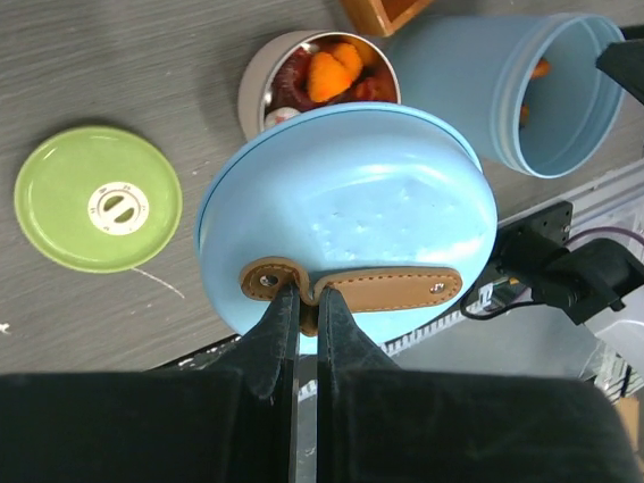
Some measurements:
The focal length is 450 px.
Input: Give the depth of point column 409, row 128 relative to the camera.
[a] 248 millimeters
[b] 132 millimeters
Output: [b]
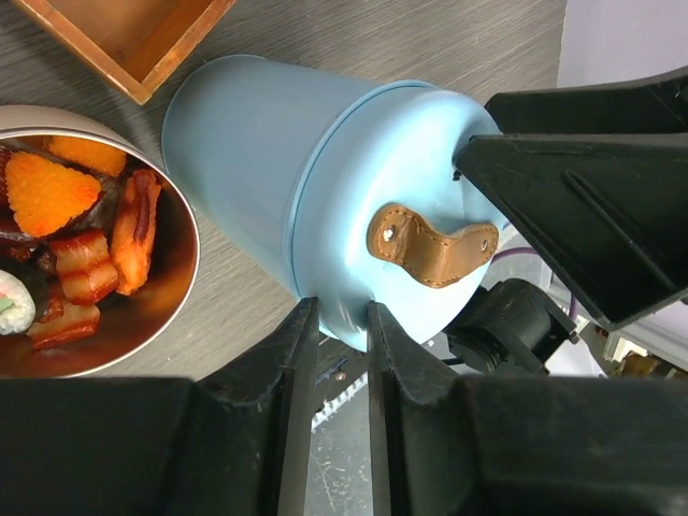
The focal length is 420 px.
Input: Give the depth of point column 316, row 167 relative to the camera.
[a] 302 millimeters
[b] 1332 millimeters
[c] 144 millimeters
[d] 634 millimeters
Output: [c]
